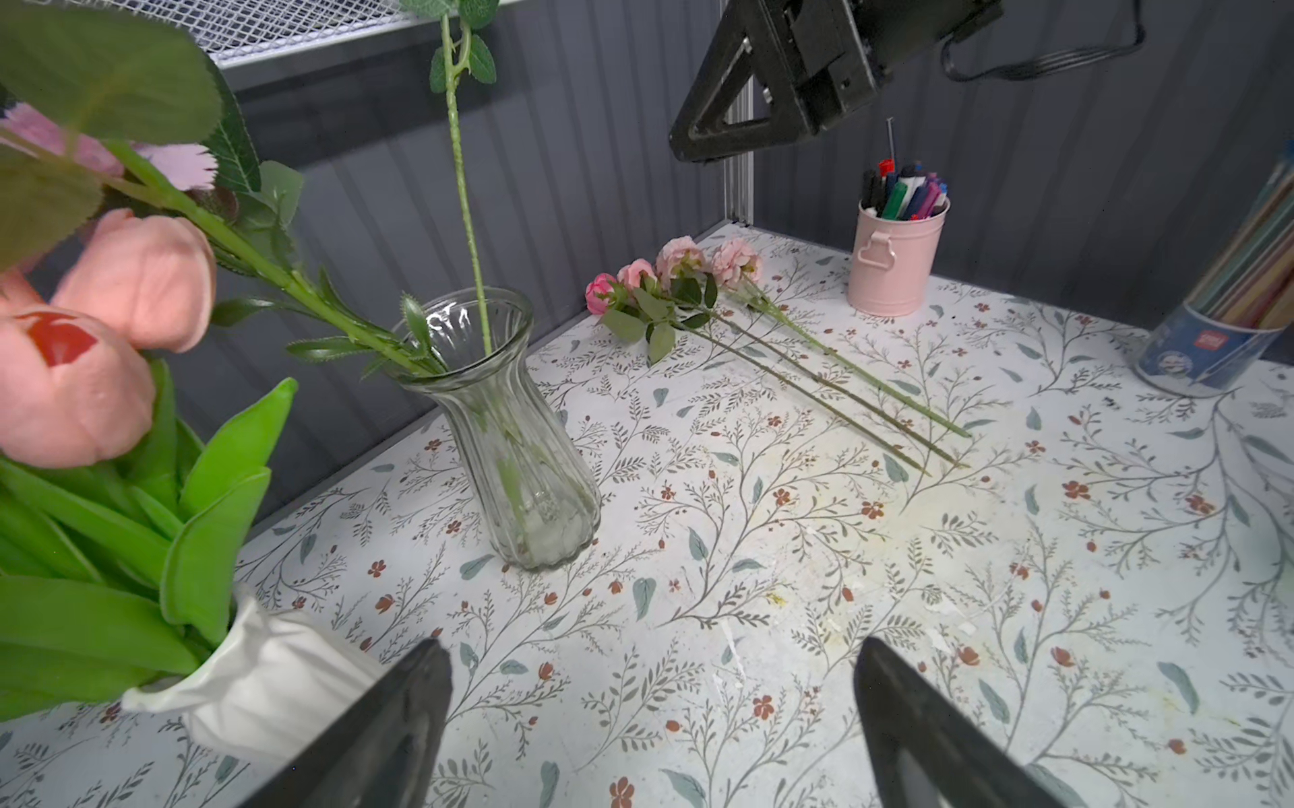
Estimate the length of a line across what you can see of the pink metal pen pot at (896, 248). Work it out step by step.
Real span ≈ 10.8 cm
Edge pixels: (886, 316), (902, 220)
Apparent span = √((902 − 886)² + (316 − 220)²) = 97 px
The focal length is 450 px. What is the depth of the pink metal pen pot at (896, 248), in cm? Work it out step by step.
Depth = focal length × real span / apparent span = 450 × 10.8 / 97 = 50.1 cm
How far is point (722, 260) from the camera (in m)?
0.642
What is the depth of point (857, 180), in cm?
68.6
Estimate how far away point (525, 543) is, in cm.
36.3
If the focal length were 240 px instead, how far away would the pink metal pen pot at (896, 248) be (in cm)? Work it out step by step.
Depth = focal length × real span / apparent span = 240 × 10.8 / 97 = 26.7 cm
